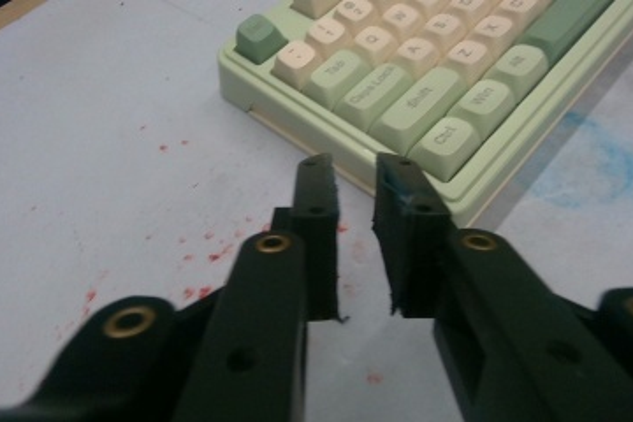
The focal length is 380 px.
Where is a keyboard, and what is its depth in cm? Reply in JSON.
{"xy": [433, 81], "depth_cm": 14.9}
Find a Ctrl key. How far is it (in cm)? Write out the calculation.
Position in the image: (447, 146)
Opposite edges: (429, 132), (463, 163)
Size in pixels = sqrt((463 - 429)^2 + (163 - 132)^2) = 46 px
Actual size ≈ 1.6 cm
Distance = focal length * actual size / size in pixels = 380 * 1.6 / 46 = 13.2 cm
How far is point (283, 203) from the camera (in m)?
0.169
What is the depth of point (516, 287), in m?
0.066
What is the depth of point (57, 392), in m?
0.050
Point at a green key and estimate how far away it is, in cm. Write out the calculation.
Position in the image: (261, 39)
Opposite edges: (243, 54), (273, 24)
Size in pixels = sqrt((273 - 243)^2 + (54 - 24)^2) = 42 px
Actual size ≈ 1.9 cm
Distance = focal length * actual size / size in pixels = 380 * 1.9 / 42 = 17.2 cm
